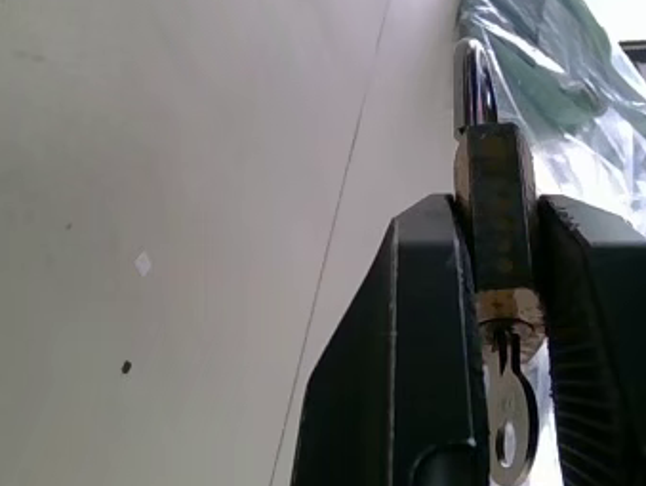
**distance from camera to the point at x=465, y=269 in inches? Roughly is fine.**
3

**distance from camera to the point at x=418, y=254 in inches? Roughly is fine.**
3

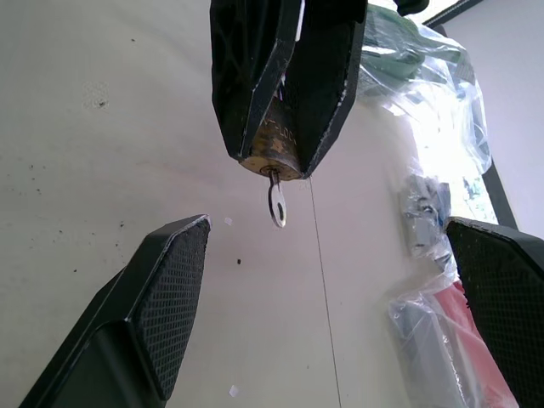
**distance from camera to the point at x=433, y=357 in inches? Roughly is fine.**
12

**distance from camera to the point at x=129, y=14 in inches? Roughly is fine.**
8

